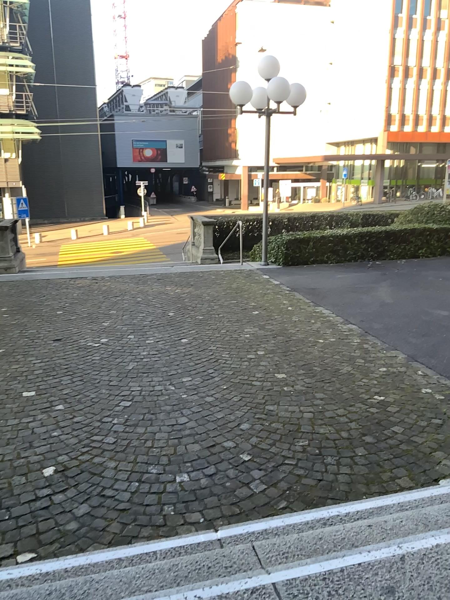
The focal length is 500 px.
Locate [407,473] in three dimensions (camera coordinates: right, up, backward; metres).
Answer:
(1.22, -1.19, -3.30)

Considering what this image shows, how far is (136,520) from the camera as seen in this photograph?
286 centimetres

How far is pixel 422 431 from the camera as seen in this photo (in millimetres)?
3826

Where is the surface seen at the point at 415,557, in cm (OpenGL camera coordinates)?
(77, -107, -201)

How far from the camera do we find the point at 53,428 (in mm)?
3852

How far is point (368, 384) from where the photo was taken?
4.71 metres

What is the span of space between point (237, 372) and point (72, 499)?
89.4 inches

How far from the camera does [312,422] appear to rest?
4020 millimetres

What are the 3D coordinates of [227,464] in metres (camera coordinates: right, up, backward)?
(0.02, -1.18, -3.44)

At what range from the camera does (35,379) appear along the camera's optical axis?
4.75 meters

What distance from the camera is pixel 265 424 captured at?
3.99 m

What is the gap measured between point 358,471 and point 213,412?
4.28ft

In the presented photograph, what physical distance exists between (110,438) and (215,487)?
987 millimetres

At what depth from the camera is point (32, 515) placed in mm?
2855

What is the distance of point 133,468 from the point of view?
3373 millimetres
